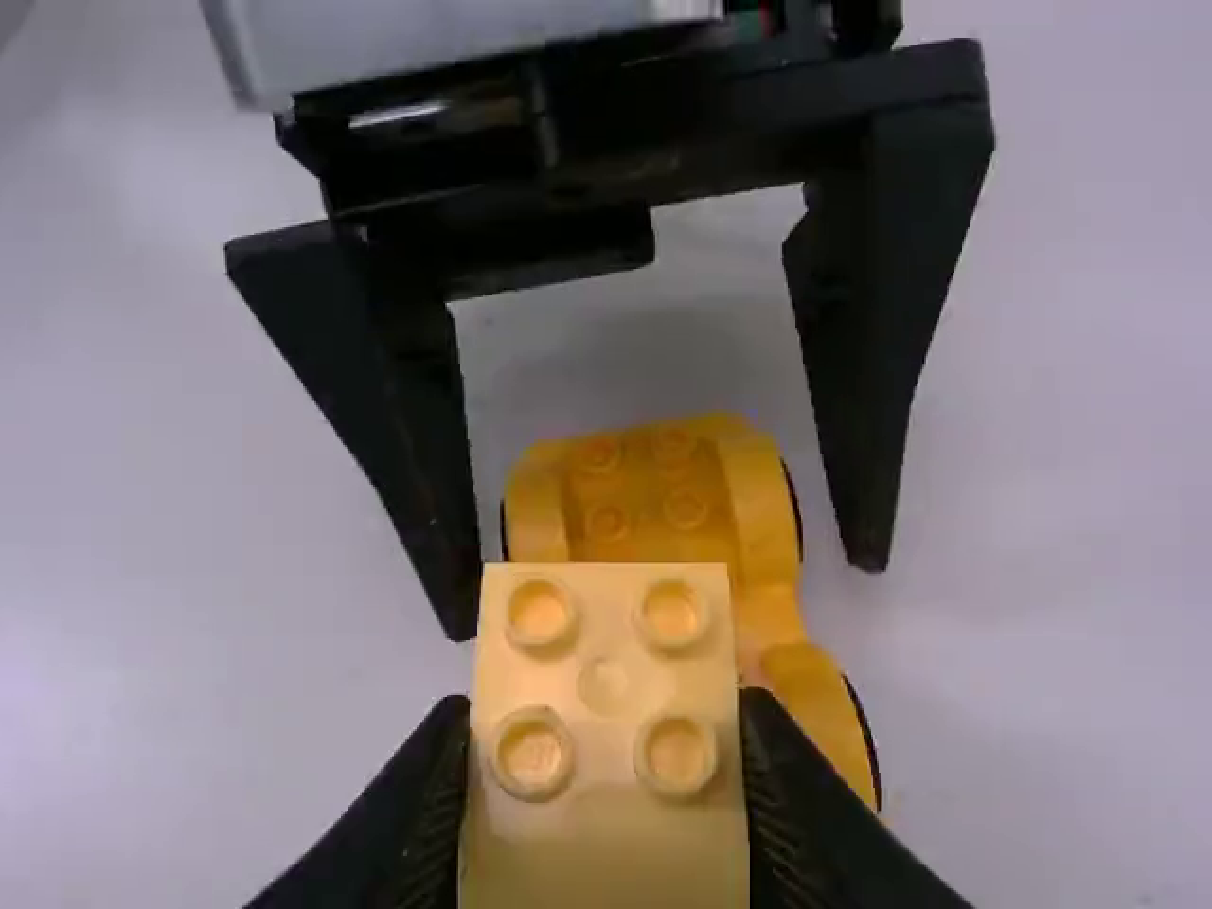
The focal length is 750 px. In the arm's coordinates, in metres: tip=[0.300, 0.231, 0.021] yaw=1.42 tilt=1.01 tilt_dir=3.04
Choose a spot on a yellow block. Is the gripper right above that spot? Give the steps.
Yellow block: at (603, 777)
Where the gripper would land: (613, 735)
Gap right in the picture ≈ -0.001 m
Gap up in the picture ≈ -0.006 m
Picture right, in the arm's axes = (cos(yaw), sin(yaw)) = (cos(1.42), sin(1.42)) = (0.150, 0.989)
Picture up, in the arm's axes = (-sin(yaw), cos(yaw)) = (-0.989, 0.150)
Move = gap right × picture right + gap up × picture up = -0.001 × (0.150, 0.989) + (-0.006) × (-0.989, 0.150) = (0.006, -0.002) m
Target = tip + move = (0.300, 0.231) + (0.006, -0.002) = (0.306, 0.229) m
Distance to move = √(0.006² + (-0.002)²) = 0.006 m
Lined up (within 0.02 m)? 0.006 < 0.02, so yes
